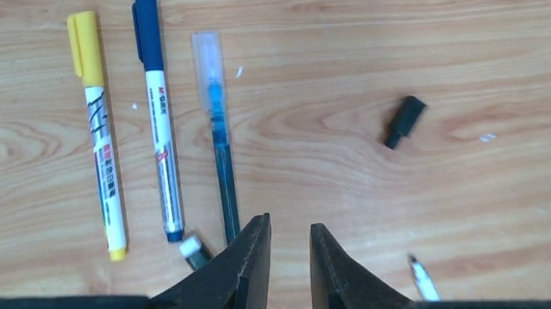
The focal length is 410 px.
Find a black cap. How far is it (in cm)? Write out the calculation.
Position in the image: (411, 107)
Edges: (388, 145), (417, 99)
Size in the image = sqrt((417 - 388)**2 + (145 - 99)**2) = 54 px
Real size ~ 3.3 cm
Distance = focal length * real size / size in the image = 410 * 3.3 / 54 = 25.1 cm
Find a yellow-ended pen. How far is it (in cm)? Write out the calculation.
Position in the image: (82, 25)
Edges: (80, 13), (115, 259)
Size in the image = sqrt((115 - 80)**2 + (259 - 13)**2) = 248 px
Real size ~ 14.0 cm
Distance = focal length * real size / size in the image = 410 * 14.0 / 248 = 23.1 cm
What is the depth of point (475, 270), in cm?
27.4
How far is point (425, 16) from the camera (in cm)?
25.1
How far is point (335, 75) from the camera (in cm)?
24.9
